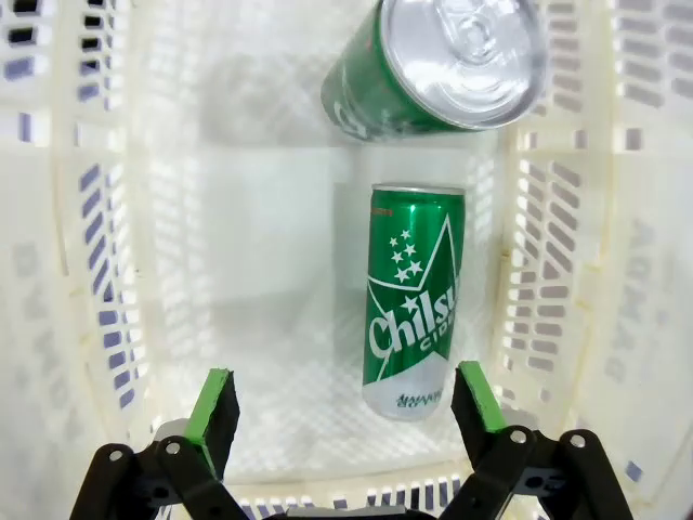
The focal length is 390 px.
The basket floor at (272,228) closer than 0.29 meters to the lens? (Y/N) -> Y.
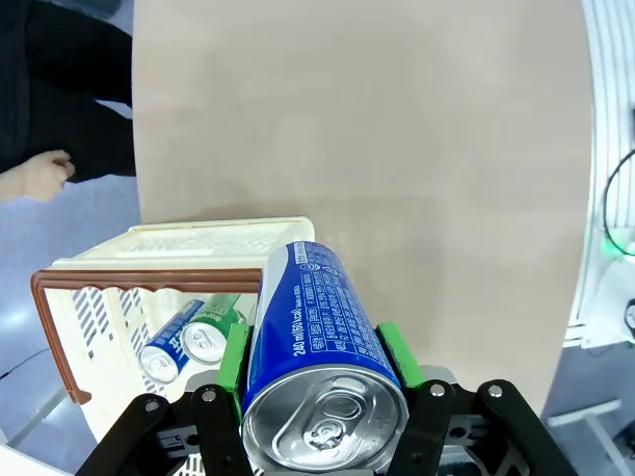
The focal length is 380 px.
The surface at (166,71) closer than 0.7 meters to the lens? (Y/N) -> Y.
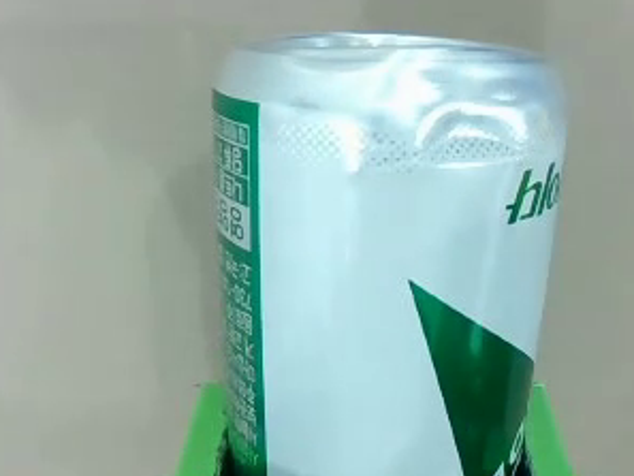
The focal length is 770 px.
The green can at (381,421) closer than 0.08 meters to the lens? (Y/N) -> N.
